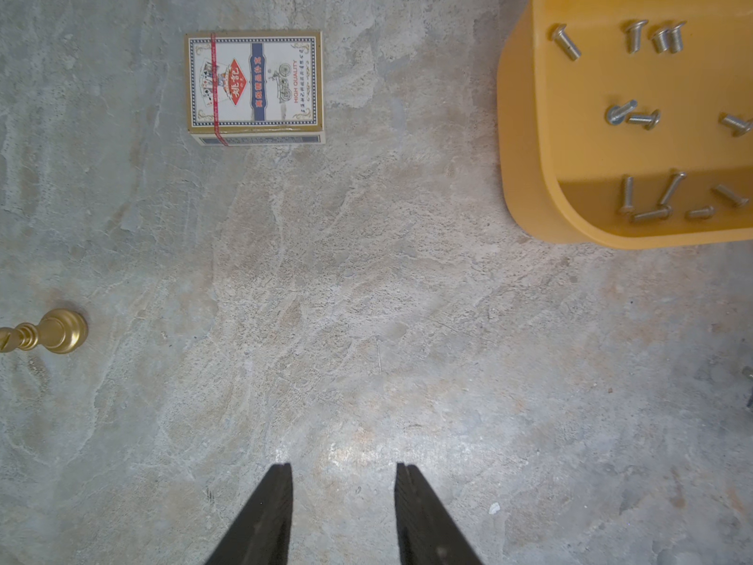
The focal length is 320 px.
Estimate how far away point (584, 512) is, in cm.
23.0
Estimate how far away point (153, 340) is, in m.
0.22
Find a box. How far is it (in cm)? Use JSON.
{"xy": [261, 102], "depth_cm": 20.0}
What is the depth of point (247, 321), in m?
0.22
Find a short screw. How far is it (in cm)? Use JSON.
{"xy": [560, 36], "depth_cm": 20.9}
